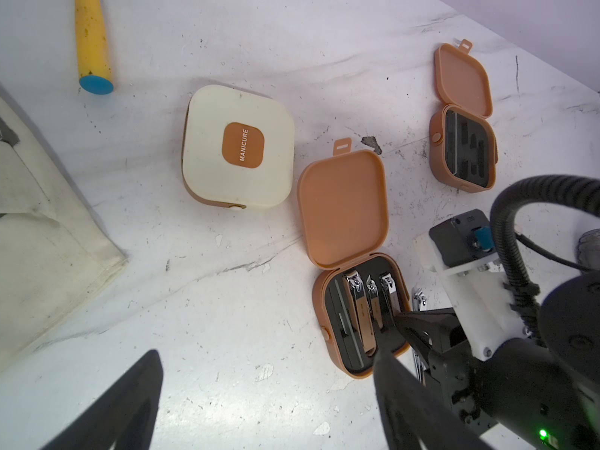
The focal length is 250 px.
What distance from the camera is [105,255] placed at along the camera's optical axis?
0.642ft

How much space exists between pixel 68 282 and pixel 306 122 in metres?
0.277

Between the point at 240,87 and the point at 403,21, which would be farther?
the point at 403,21

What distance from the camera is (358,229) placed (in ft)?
0.946

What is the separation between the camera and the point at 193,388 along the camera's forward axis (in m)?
0.218

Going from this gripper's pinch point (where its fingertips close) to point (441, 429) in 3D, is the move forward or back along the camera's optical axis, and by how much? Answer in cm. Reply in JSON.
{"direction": "back", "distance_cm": 2.5}

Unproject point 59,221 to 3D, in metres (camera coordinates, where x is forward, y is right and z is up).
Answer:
(0.183, -0.194, 0.003)

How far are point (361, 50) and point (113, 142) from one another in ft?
1.076

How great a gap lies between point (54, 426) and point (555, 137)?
808 millimetres

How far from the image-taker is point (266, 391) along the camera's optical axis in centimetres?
24.5

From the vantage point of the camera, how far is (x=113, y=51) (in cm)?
22.2

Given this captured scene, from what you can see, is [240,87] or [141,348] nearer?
[141,348]

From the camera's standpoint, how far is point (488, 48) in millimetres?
481

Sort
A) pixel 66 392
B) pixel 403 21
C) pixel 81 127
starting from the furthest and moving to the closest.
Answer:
pixel 403 21 → pixel 81 127 → pixel 66 392

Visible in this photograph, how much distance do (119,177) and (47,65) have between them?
0.110m

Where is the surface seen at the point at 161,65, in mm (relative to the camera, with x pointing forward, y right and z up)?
(240, -141, 151)

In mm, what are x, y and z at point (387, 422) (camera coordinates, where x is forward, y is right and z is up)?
(94, 30, -65)

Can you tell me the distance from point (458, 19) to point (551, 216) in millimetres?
354

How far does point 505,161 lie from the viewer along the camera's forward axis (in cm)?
45.8

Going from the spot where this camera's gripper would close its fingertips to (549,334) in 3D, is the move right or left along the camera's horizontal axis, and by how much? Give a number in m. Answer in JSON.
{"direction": "right", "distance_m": 0.117}

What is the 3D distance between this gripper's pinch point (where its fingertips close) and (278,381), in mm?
184

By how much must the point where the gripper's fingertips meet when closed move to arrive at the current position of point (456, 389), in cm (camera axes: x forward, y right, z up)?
(9.8, 12.0, -5.9)

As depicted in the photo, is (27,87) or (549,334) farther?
(27,87)

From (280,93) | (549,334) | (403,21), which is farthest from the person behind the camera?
(403,21)

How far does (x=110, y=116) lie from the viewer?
21.5 cm

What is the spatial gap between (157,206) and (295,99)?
19.4 centimetres

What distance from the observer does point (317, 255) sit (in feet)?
0.879
